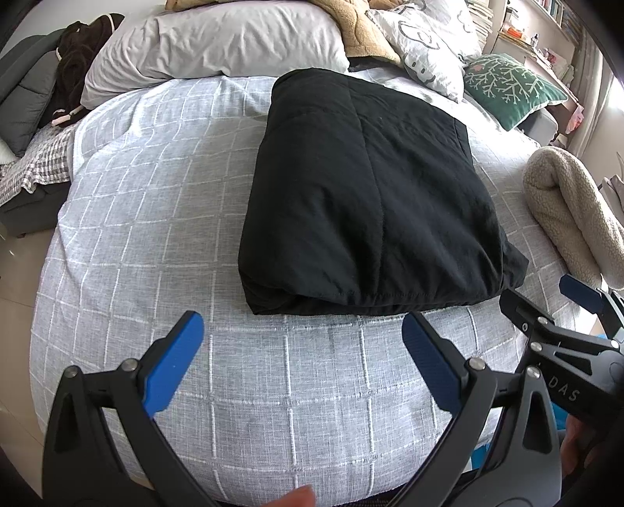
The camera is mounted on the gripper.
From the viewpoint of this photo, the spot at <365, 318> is 22 centimetres away.
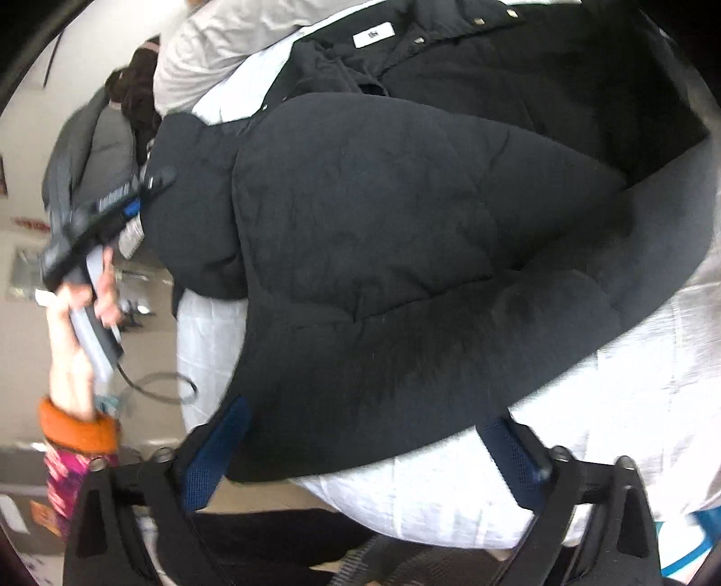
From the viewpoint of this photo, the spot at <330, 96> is 17 centimetres away.
